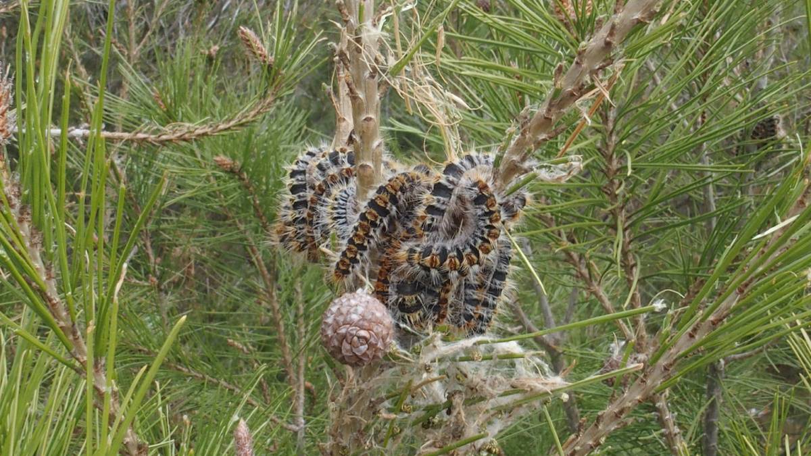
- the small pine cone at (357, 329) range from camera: 19.8 centimetres.
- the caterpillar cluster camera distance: 22.0 centimetres.
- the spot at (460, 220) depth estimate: 21.4 centimetres.
